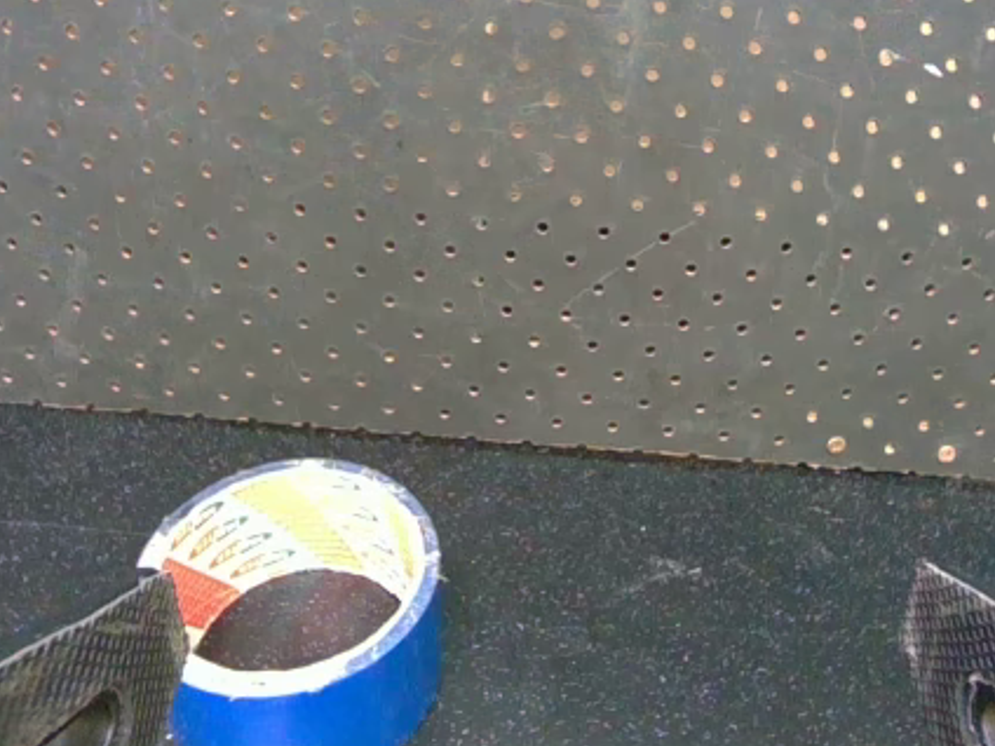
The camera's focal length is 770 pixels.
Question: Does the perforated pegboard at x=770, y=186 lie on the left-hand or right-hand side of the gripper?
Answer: I'd say right.

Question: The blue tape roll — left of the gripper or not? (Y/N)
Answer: Y

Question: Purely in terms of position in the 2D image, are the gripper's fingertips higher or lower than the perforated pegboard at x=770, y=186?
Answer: The gripper's fingertips are lower in the 2D image.

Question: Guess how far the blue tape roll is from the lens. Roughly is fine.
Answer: Maybe 21 cm.

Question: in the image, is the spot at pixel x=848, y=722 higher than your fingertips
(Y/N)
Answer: N.

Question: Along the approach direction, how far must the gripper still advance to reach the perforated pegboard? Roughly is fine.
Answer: It's 23 cm.

